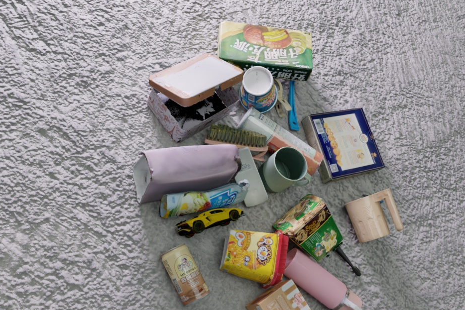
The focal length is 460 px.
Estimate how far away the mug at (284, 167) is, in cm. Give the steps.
Edge pixels: (260, 176), (306, 162)
True span parallel to the image plane ≈ 11.3 cm
Span in pixels = √((306 - 260)² + (176 - 162)²) = 48 px
Distance = focal length · true span / span in pixels = 460 · 11.3 / 48 = 108.3 cm
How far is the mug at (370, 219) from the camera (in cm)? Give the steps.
Edge pixels: (351, 224), (396, 208)
True span parallel to the image plane ≈ 11.7 cm
Span in pixels = √((396 - 351)² + (224 - 208)²) = 48 px
Distance = focal length · true span / span in pixels = 460 · 11.7 / 48 = 112.1 cm
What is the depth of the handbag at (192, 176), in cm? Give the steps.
Edge pixels: (133, 178), (238, 159)
True span parallel to the image plane ≈ 22.2 cm
Span in pixels = √((238 - 133)² + (178 - 159)²) = 107 px
Distance = focal length · true span / span in pixels = 460 · 22.2 / 107 = 95.4 cm
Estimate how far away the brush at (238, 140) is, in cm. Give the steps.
Edge pixels: (208, 130), (267, 150)
True span parallel to the image plane ≈ 14.4 cm
Span in pixels = √((267 - 208)² + (150 - 130)²) = 62 px
Distance = focal length · true span / span in pixels = 460 · 14.4 / 62 = 106.8 cm
